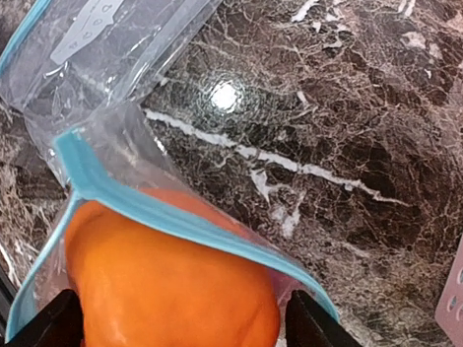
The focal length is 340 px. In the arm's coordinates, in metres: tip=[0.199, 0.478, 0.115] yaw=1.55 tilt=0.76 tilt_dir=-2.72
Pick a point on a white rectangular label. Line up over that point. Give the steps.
White rectangular label: pixel (100, 7)
Spot straight below the gripper: (184, 310)
Gap right in the picture ≈ -0.112 m
Gap up in the picture ≈ 0.196 m
Picture right, in the arm's axes = (cos(yaw), sin(yaw)) = (cos(1.55), sin(1.55)) = (0.021, 1.000)
Picture up, in the arm's axes = (-sin(yaw), cos(yaw)) = (-1.000, 0.021)
Move = gap right * picture right + gap up * picture up = -0.112 * (0.021, 1.000) + 0.196 * (-1.000, 0.021) = (-0.198, -0.108) m
New position = tip + move = (0.199, 0.478) + (-0.198, -0.108) = (0.001, 0.370) m
Distance to move = sqrt((-0.198)^2 + (-0.108)^2) = 0.226 m
Lined up to begin with (within 0.02 m)? 0.226 >= 0.02, so no
